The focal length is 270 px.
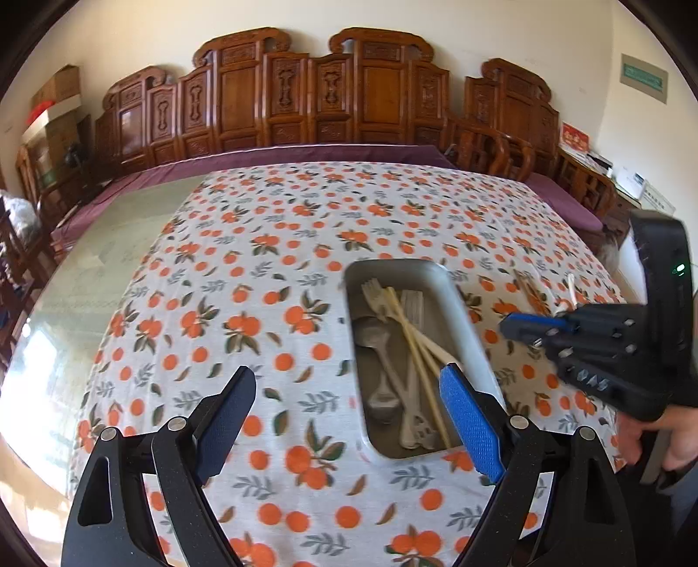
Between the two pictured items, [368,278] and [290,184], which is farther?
[290,184]

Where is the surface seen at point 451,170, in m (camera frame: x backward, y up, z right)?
(-0.677, 0.365, 0.298)

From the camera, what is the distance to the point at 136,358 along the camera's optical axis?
25.2 cm

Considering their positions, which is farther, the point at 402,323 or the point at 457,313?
the point at 402,323

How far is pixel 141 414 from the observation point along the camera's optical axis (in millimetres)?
207

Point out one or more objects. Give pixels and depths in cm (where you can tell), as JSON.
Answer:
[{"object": "grey metal tray", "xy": [469, 333], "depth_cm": 24.6}, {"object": "large glass-topped table", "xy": [87, 271]}, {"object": "metal spoon", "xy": [377, 344], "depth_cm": 27.8}, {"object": "tablecloth", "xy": [261, 279], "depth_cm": 34.9}]

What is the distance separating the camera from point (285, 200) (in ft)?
1.65

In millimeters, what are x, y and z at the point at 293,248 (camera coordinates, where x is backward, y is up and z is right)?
(-396, 73, -83)

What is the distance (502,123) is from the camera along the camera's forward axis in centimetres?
108.1

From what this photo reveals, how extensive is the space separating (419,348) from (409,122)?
126.3 centimetres

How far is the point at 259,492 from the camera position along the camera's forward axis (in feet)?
0.58

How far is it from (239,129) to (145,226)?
927 mm

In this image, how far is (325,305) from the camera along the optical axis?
0.32 metres

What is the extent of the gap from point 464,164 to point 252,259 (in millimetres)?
1008

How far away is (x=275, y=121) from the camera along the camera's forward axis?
3.508 feet

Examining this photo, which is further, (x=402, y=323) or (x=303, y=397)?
(x=402, y=323)

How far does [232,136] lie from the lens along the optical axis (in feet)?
3.56

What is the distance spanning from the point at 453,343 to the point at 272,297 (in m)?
0.22
